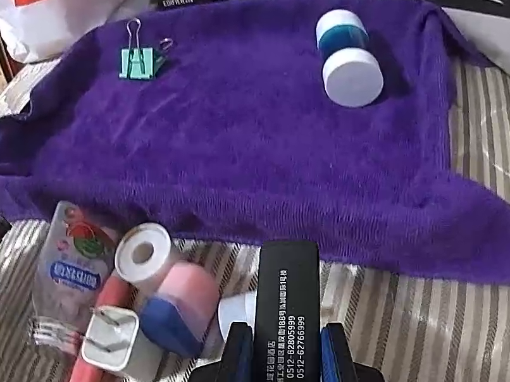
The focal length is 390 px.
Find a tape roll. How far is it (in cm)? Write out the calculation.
Position in the image: (146, 254)
Edge pixels: (126, 281), (165, 229)
Span in pixels = √((165 − 126)² + (281 − 229)²) = 65 px
Actual span ≈ 2.9 cm
Depth = focal length × actual span / span in pixels = 390 × 2.9 / 65 = 17.4 cm
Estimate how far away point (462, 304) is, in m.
0.159
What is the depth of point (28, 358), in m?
0.181
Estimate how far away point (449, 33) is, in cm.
23.5
